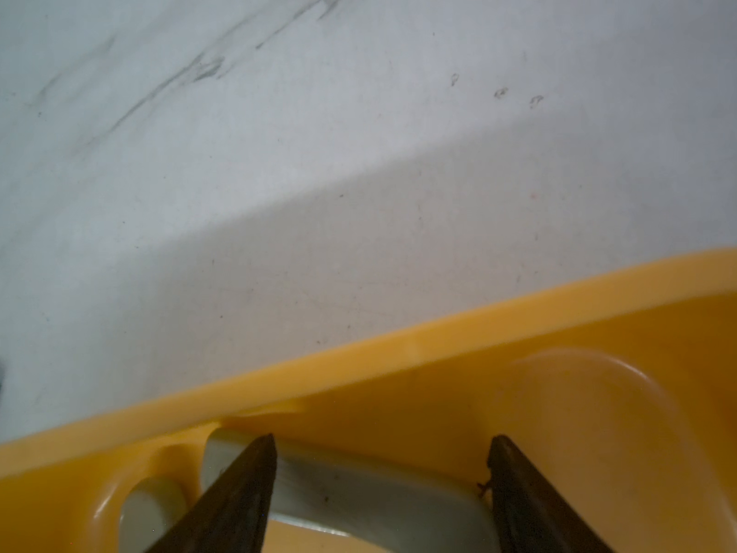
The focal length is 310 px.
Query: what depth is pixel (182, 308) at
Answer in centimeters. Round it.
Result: Depth: 13 centimeters.
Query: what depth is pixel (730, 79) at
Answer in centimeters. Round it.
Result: Looks like 10 centimeters.
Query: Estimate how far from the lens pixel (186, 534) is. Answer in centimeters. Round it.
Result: 6 centimeters or so.
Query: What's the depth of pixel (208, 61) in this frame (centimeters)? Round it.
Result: Estimated at 14 centimeters.
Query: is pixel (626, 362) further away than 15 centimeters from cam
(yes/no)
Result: no
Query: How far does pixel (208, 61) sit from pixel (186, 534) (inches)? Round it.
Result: Just about 6 inches.
